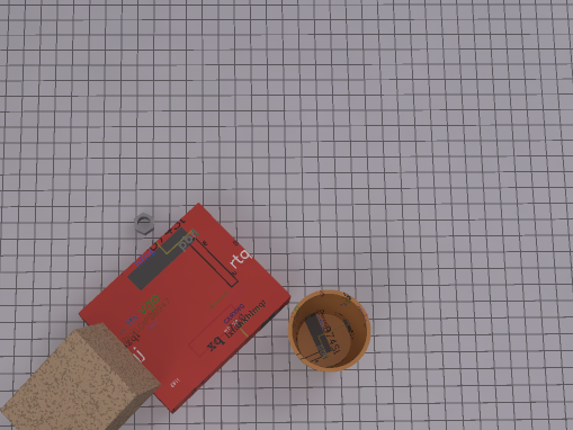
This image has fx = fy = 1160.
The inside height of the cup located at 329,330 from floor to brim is 40 mm.
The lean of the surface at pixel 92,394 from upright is 69°.
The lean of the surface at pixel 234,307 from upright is 90°.
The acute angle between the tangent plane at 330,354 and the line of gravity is 90°.
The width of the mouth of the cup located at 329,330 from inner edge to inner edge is 48 mm.
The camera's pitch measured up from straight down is 15°.
